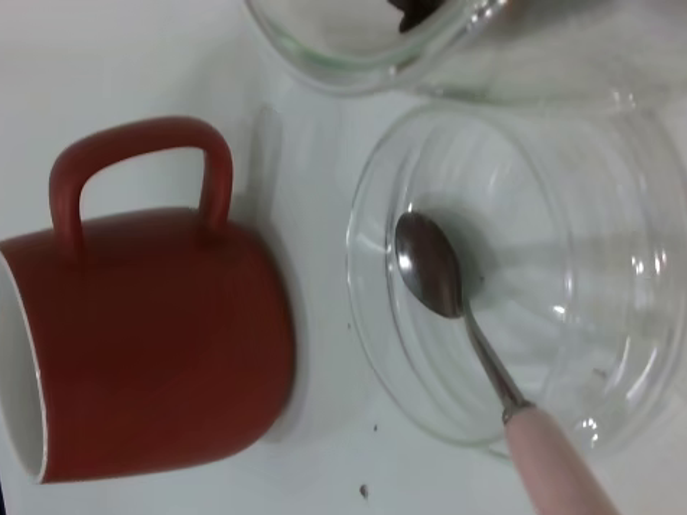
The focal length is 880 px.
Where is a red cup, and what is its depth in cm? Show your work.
Position in the image: (142, 332)
Edges: (94, 135), (169, 469)
Apparent size = √((169 - 94)² + (469 - 135)²) = 342 px
True size ≈ 11.1 cm
Distance = focal length · true size / apparent size = 880 · 11.1 / 342 = 28.6 cm
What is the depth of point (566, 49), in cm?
18.2
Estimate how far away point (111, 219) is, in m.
0.297
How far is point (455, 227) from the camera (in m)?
0.219
